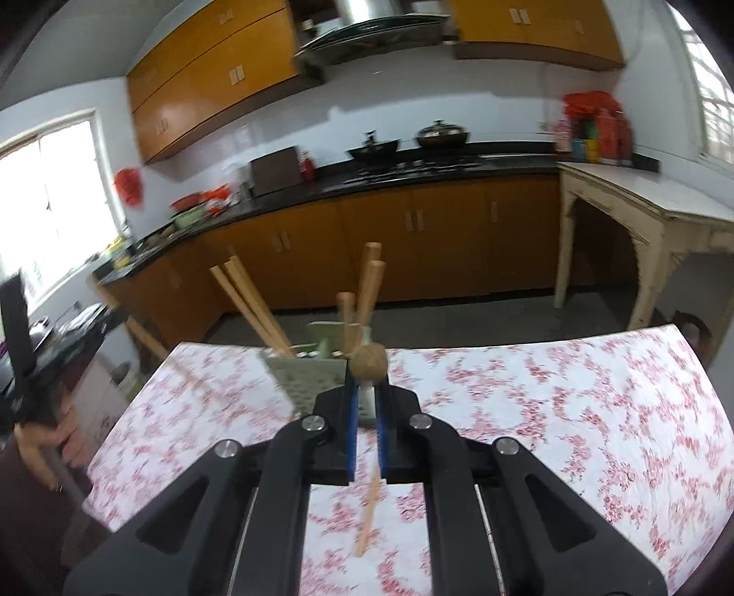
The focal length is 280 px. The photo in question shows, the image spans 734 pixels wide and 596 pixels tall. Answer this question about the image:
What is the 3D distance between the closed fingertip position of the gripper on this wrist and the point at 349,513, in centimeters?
25.7

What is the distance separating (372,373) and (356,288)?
1.594 m

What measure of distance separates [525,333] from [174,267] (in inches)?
85.63

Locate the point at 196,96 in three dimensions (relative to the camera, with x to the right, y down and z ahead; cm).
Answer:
(-118.2, -141.2, 130.7)

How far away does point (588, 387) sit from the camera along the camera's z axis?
31.8 cm

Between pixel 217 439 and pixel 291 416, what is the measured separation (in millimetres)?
141

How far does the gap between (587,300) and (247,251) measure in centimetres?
216.1

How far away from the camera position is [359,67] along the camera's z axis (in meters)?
1.410

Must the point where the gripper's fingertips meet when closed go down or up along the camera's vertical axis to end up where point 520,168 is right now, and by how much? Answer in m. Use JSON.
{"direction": "up", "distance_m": 0.674}

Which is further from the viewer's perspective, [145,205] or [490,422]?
[145,205]

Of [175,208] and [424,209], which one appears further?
[175,208]

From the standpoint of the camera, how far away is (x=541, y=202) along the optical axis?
1175 millimetres

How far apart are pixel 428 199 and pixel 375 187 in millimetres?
273

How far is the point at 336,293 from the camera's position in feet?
5.733

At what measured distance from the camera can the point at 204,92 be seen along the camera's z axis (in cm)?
129.0

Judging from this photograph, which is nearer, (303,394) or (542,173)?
(303,394)

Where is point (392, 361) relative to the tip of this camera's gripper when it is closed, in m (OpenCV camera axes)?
(0.043, 0.071, 0.344)

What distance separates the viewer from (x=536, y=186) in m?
1.137

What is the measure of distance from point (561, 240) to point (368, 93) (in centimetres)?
149.3

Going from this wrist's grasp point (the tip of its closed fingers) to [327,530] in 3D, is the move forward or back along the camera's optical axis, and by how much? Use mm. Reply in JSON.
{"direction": "forward", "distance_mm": 118}

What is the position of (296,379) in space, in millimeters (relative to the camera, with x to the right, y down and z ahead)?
(-88, 101, 339)

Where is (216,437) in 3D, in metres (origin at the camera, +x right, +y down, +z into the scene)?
(-0.253, 0.234, 0.388)

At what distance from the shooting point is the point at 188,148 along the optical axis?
6.300 ft

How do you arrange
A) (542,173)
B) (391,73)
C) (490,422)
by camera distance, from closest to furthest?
(490,422), (542,173), (391,73)

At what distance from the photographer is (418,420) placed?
80 millimetres

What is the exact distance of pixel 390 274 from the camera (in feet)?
5.244

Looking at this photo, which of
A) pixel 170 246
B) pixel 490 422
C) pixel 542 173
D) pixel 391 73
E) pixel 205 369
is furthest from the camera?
pixel 170 246
